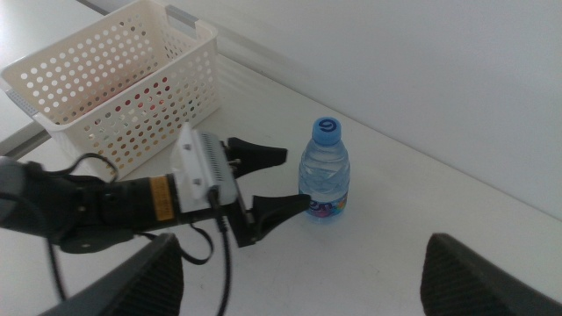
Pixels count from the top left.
In the wrist camera image, does the bottle seen at (325, 171) need to be moved right or left to be at the dustbin seen at (114, 79)? Return JSON.
=> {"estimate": "left"}
camera-relative depth of the bottle seen at (325, 171) versus the dustbin seen at (114, 79): farther or closer? Return JSON.
=> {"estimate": "closer"}
If you start at the bottle seen at (325, 171) and move toward the dustbin seen at (114, 79) in the picture, do you go down or up? Return JSON.
=> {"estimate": "up"}
Compared with 8 centimeters, is the bottle seen at (325, 171) wider? Return JSON.
=> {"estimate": false}
